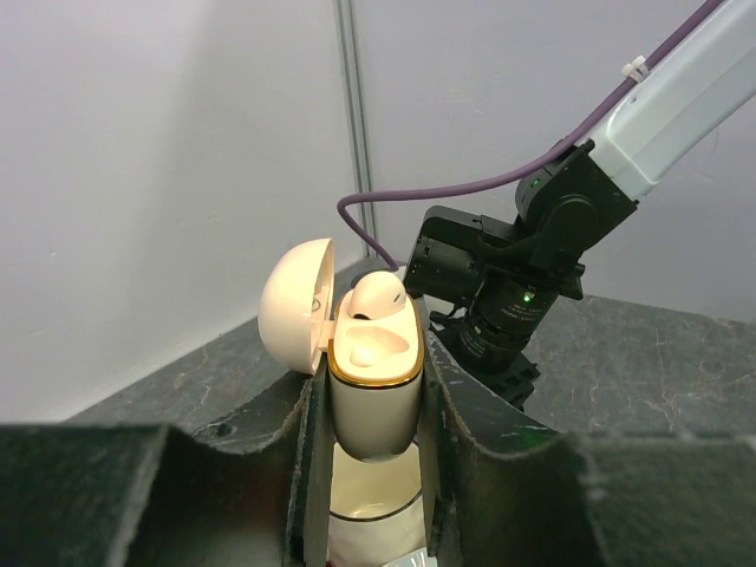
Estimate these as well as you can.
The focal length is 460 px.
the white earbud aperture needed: 1.5 cm
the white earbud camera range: 12.5 cm
